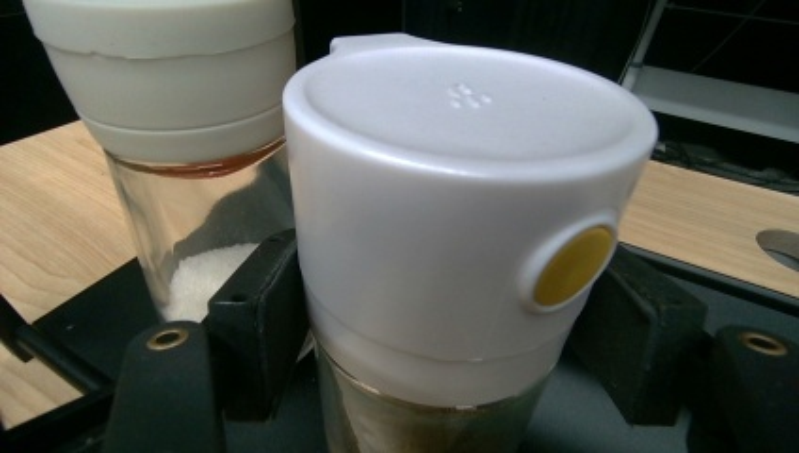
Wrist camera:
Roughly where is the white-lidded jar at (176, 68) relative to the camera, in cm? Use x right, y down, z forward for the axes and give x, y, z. (-4.7, -3.3, 8.6)
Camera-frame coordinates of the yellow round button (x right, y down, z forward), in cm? (2.1, 0.5, 4.8)
